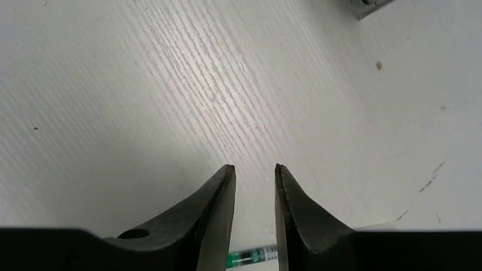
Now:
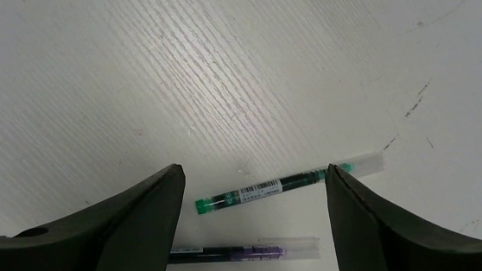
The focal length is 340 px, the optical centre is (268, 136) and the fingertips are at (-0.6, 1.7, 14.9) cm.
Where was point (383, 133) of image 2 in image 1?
[398, 205]
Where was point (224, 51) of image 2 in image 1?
[267, 118]
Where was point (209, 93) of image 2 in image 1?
[248, 156]
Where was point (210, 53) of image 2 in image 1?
[254, 119]
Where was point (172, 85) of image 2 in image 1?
[216, 145]
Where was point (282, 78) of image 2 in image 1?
[315, 147]
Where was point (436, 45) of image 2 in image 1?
[455, 128]
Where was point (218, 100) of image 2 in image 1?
[256, 163]
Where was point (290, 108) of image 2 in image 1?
[318, 175]
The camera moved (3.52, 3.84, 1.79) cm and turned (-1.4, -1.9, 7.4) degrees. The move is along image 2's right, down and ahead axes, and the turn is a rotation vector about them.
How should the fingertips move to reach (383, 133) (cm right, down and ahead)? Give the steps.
In image 1: (398, 205)
Lens distortion: small
Corrected for the turn = (398, 205) rotated by (1.4, 1.9, -7.4) degrees = (418, 179)
Shift in y = 179 - 133 = 46 px
Pixels from centre = 179 - 136 = 43 px
Depth = (focal length * move down - pixels from centre * move ahead) / shift = (340 * 3.84 - 43 * 1.79) / 46 = (1305.6 - 76.97) / 46 = 1228.63 / 46 = 26.7 cm
Right of the camera = (x - centre x) * depth / focal length = (383 - 268) * 26.7 / 340 = 9.0 cm
Down from the camera = (y - centre y) * depth / focal length = (133 - 136) * 26.7 / 340 = -0.2 cm
Offset = (right, down, depth) - fingertips = (9.0, -0.2, 26.7) - (-0.6, 1.7, 14.9) = (9.6, -1.9, 11.8) cm
Between the fingers? no
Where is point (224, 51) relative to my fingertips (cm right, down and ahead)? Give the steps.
In image 1: (267, 118)
Lens distortion: small
Corrected for the turn = (267, 118) rotated by (1.4, 1.9, -7.4) degrees = (275, 109)
Shift in y = 109 - 51 = 58 px
Pixels from centre = 109 - 136 = -27 px
Depth = (focal length * move down - pixels from centre * move ahead) / shift = (340 * 3.84 - (-27) * 1.79) / 58 = (1305.6 - (-48.33)) / 58 = 1353.93 / 58 = 23.3 cm
Right of the camera = (x - centre x) * depth / focal length = (224 - 268) * 23.3 / 340 = -3.0 cm
Down from the camera = (y - centre y) * depth / focal length = (51 - 136) * 23.3 / 340 = -5.8 cm
Offset = (right, down, depth) - fingertips = (-3.0, -5.8, 23.3) - (-0.6, 1.7, 14.9) = (-2.4, -7.5, 8.4) cm
Between the fingers? no
